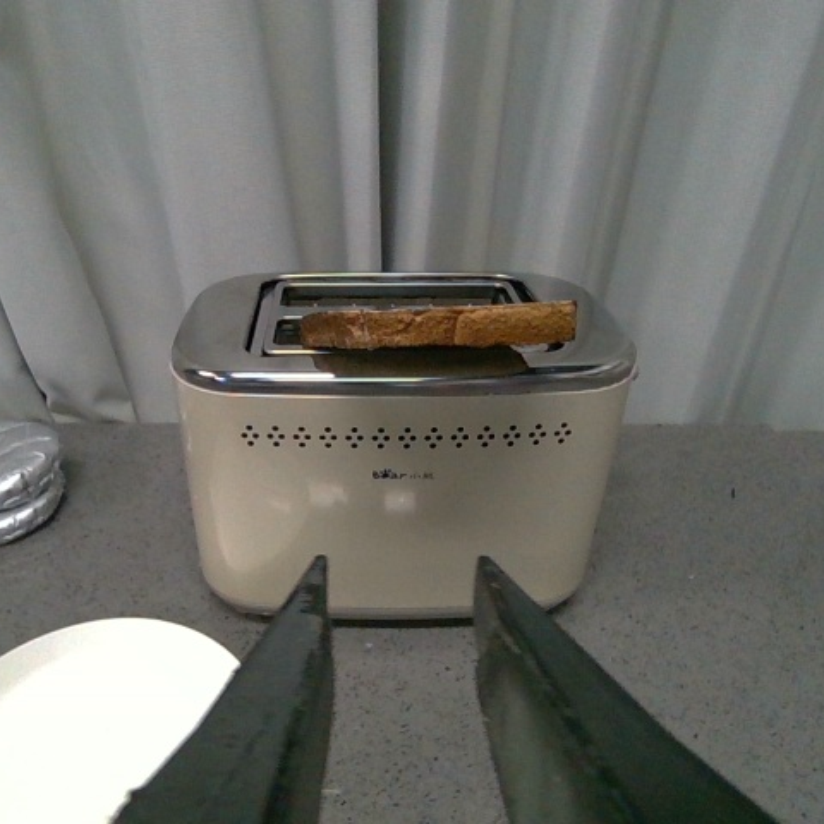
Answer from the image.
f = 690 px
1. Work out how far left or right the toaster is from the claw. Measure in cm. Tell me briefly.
Roughly 2.8 centimeters to the right for the toaster.
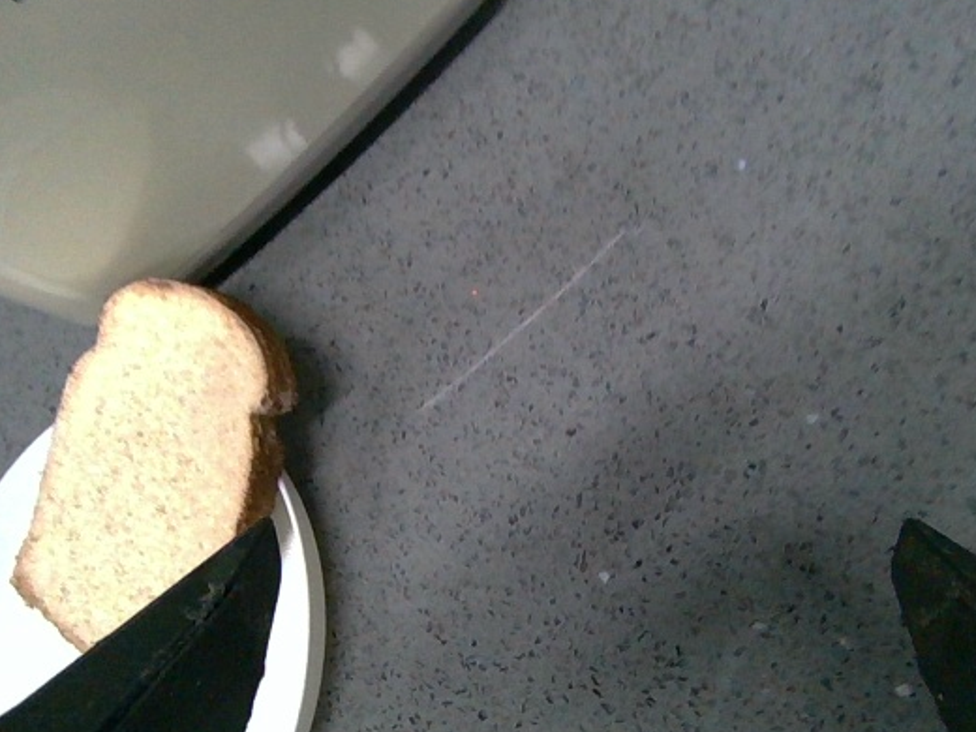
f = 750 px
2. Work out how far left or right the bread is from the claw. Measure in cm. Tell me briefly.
Roughly 12.6 centimeters to the left for the bread.
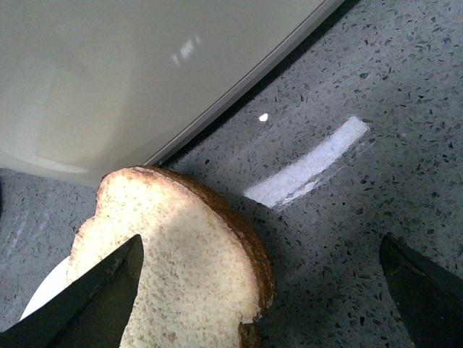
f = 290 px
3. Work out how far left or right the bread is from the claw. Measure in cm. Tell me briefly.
Roughly 1.7 centimeters to the left for the bread.
